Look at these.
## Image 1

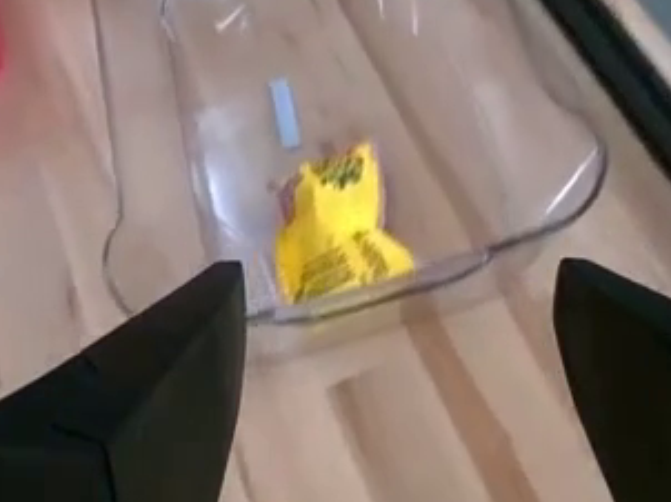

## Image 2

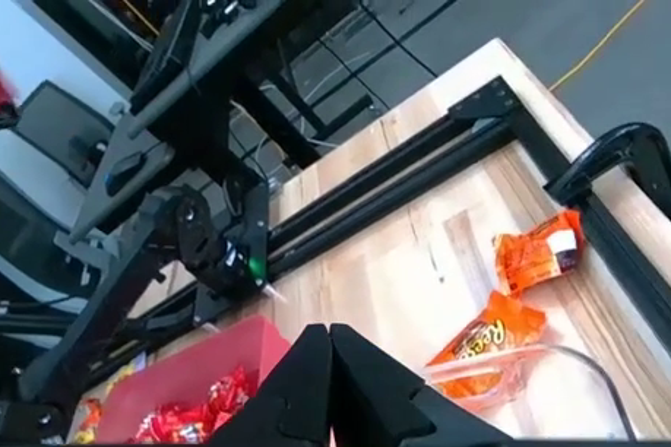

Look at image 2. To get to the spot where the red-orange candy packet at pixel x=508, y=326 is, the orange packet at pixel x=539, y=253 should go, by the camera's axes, 0.024 m left, 0.052 m down and 0.002 m back.
